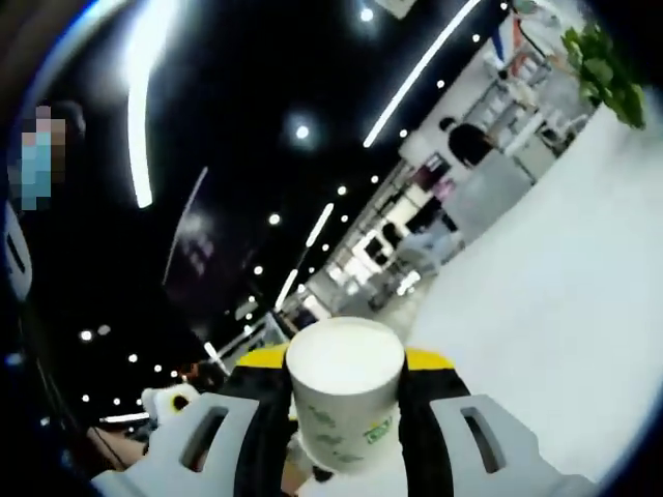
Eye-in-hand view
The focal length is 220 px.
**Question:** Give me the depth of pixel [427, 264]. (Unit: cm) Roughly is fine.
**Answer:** The depth is 231 cm.

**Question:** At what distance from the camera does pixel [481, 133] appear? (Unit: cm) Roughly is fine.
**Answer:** Roughly 171 cm from the viewpoint.

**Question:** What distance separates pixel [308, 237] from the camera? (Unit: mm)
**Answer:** Approximately 4932 mm.

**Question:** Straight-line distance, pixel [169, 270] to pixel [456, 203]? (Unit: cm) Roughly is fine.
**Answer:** About 138 cm apart.

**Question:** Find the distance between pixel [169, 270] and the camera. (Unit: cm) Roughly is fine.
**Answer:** Approximately 70 cm.

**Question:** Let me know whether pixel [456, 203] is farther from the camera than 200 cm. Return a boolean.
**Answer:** False

